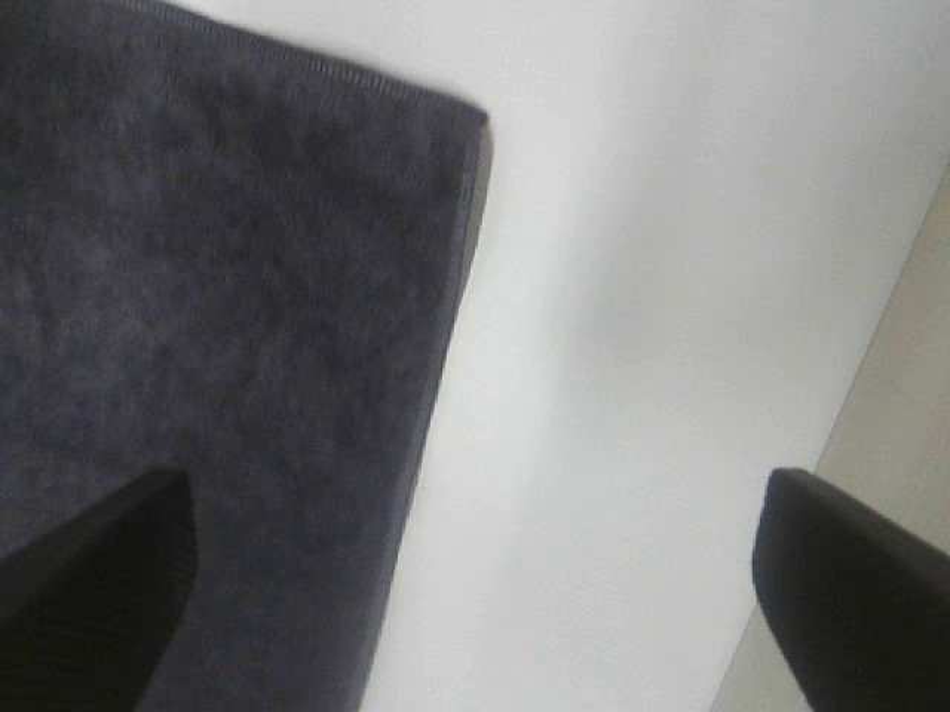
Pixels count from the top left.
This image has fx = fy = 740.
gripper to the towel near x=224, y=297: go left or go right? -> The side of the gripper that the towel near x=224, y=297 is on is the left.
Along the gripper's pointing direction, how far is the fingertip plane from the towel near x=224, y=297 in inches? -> Along the gripper's pointing direction, the towel near x=224, y=297 lies ahead of the fingertips by 6.8 inches.
